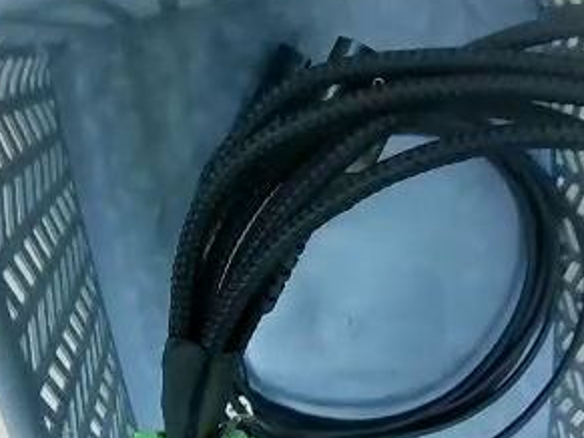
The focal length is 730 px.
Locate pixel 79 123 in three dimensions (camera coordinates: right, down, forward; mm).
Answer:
(-81, -37, 268)

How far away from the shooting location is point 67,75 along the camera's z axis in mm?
262

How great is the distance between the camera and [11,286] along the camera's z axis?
173 millimetres

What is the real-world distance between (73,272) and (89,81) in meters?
0.074

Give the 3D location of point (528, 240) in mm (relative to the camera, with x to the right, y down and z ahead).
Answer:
(106, 8, 313)

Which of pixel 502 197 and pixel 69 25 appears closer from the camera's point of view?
pixel 69 25

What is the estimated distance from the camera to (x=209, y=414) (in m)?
0.138

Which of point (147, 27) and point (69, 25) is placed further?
point (147, 27)

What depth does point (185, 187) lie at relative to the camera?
0.282 m

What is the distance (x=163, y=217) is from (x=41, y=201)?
0.239ft

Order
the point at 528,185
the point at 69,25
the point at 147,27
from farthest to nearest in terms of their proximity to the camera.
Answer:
the point at 528,185 > the point at 147,27 > the point at 69,25

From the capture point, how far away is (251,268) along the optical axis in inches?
5.30

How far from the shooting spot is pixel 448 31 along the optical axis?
0.924ft

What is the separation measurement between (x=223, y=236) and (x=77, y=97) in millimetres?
152

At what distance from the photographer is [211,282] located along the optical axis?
140mm

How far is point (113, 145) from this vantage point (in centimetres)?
27.3

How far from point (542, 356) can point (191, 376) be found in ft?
0.799

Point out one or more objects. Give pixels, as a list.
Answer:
- braided black cable (360, 183)
